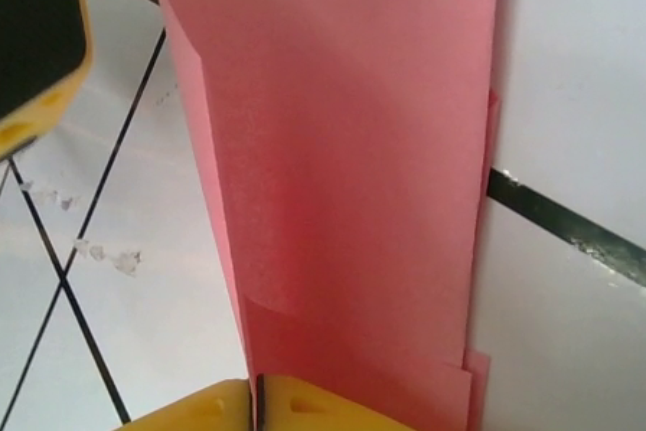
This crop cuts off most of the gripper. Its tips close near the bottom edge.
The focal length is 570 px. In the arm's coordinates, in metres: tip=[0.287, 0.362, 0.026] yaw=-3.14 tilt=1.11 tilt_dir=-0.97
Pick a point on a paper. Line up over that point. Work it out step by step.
Paper: at (328, 7)
Where the gripper would land: (322, 410)
Gap right in the image ≈ 0.015 m
Gap up in the image ≈ 0.076 m
Image right, in the arm's axes = (cos(yaw), sin(yaw)) = (cos(-3.14), sin(-3.14)) = (-1.000, -0.002)
Image up, in the arm's axes = (-sin(yaw), cos(yaw)) = (0.002, -1.000)
Move = gap right × image right + gap up × image up = 0.015 × (-1.000, -0.002) + 0.076 × (0.002, -1.000) = (-0.015, -0.076) m
Target = tip + move = (0.287, 0.362) + (-0.015, -0.076) = (0.272, 0.286) m
Length of the move = √((-0.015)² + (-0.076)²) = 0.077 m
Already lined up (within 0.02 m)? 0.077 ≥ 0.02, so no
